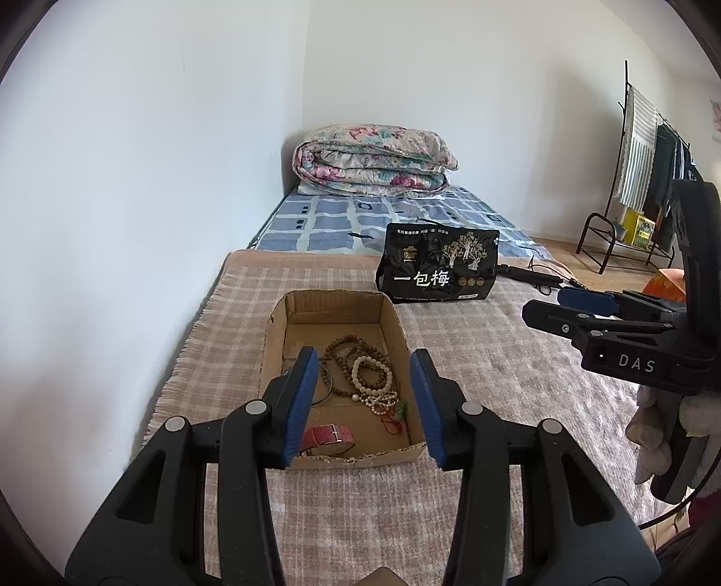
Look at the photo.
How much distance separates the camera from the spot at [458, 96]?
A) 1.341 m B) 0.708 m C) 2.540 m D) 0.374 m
A
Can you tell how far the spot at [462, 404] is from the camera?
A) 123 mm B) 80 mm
B
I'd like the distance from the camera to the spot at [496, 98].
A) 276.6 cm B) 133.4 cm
B
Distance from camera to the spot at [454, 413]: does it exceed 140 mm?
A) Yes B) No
B
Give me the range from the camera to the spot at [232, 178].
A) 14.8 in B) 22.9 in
B
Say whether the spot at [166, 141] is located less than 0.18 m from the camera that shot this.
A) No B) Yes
A
